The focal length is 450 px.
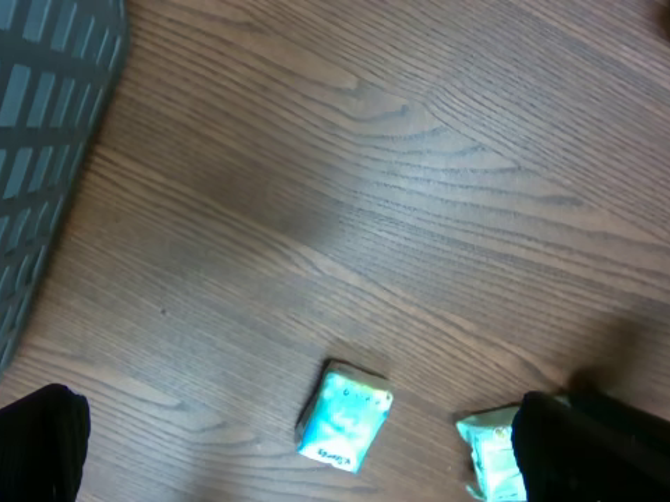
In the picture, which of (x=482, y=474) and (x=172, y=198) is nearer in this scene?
(x=172, y=198)

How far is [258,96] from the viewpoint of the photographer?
313 mm

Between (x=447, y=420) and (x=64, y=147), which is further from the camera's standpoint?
(x=447, y=420)

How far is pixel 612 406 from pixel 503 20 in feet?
0.925

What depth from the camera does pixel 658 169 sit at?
346 millimetres

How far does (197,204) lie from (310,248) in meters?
0.090

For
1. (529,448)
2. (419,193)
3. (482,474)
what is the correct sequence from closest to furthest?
(529,448), (419,193), (482,474)

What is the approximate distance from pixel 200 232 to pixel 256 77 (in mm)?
117

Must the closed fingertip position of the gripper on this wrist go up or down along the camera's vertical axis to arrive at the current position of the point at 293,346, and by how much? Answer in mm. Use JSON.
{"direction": "down", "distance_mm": 41}

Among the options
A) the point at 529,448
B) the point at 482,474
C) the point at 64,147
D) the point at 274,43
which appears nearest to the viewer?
the point at 529,448

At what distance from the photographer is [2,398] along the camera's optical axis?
0.348 metres

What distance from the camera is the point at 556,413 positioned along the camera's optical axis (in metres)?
0.086

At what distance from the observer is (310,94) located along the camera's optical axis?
0.316 meters

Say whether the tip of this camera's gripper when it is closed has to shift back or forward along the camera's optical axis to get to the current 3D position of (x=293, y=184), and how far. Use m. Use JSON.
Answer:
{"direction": "forward", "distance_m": 0.234}

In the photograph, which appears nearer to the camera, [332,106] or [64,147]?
[64,147]

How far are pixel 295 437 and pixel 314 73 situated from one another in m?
0.285

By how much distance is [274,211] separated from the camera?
0.331m

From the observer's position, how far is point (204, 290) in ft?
1.116

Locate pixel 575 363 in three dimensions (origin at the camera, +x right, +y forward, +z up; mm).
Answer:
(191, 376, -90)

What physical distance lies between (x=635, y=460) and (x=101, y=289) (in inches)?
13.65

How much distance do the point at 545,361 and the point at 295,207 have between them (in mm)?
234

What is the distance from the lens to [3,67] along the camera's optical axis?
0.522ft

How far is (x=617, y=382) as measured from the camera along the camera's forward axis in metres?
0.382

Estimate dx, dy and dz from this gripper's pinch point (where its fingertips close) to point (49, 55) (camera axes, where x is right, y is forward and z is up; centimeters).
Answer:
(-11.6, 9.3, 12.0)

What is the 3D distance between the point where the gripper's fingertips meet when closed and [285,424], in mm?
298

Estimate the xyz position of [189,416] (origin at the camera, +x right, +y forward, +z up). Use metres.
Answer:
(-0.120, 0.363, -0.136)

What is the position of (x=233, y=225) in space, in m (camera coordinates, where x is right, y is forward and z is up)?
(-0.076, 0.331, 0.019)
